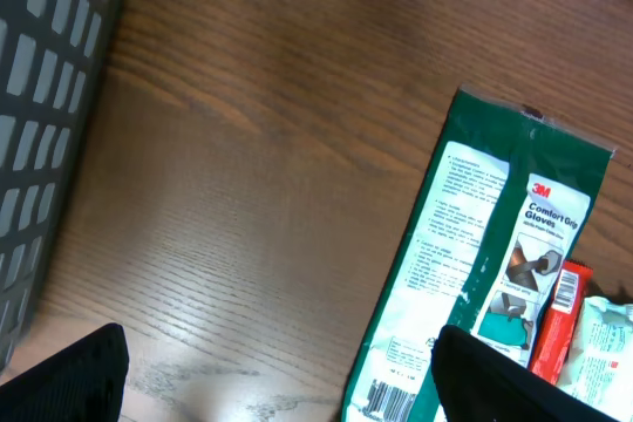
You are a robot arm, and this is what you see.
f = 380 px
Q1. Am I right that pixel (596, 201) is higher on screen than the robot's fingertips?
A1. yes

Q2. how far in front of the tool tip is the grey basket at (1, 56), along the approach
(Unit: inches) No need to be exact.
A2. 4

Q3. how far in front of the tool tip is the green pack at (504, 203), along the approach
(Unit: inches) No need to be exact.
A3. 8

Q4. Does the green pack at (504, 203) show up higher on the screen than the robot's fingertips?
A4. yes

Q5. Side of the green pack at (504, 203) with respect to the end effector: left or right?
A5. right

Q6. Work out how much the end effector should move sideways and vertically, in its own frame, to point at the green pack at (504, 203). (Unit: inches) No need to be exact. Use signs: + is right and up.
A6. [7, -2]

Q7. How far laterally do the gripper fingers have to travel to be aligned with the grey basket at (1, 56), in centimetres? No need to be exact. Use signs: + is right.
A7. -11

